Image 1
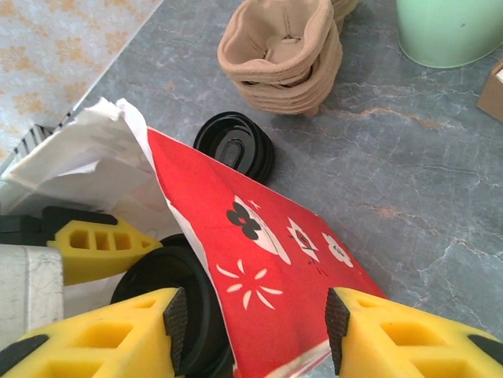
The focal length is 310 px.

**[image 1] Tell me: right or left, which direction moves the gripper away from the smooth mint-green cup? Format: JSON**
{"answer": "left"}

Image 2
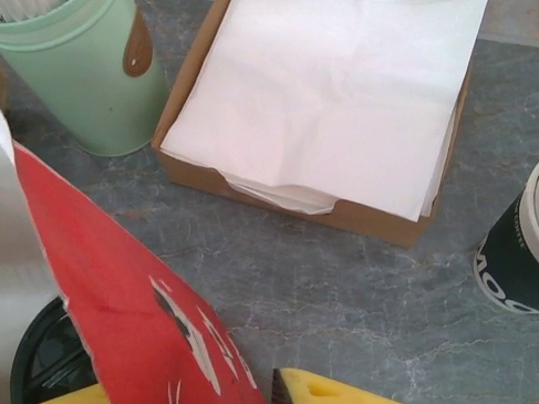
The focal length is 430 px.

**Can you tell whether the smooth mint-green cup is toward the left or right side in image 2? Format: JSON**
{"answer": "left"}

